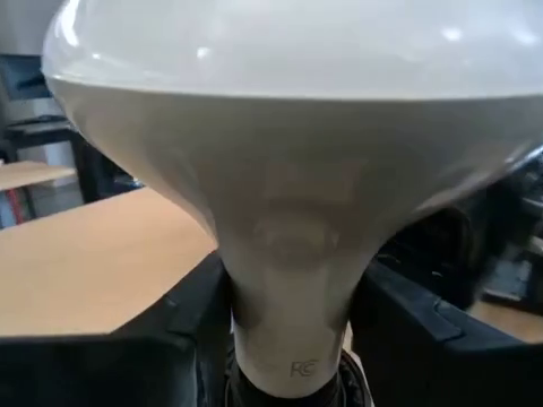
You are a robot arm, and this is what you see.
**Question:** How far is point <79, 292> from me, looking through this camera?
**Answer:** Roughly 62.0cm

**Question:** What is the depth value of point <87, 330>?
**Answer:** Roughly 50.8cm

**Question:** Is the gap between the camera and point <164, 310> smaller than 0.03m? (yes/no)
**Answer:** No

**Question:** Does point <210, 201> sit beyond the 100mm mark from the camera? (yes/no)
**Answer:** No

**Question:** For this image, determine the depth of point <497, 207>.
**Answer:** Roughly 15.5cm

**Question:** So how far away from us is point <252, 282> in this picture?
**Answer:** Roughly 8.1cm

